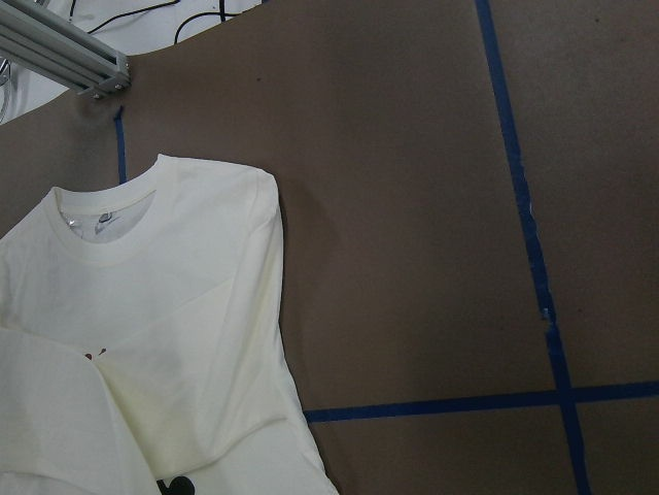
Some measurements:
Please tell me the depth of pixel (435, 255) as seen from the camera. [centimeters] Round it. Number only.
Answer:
38
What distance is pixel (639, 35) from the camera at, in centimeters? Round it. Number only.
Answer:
34
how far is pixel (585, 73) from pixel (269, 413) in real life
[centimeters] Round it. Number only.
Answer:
38
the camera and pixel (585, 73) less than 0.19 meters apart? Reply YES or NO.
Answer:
NO.
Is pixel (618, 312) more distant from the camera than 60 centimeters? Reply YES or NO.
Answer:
NO.
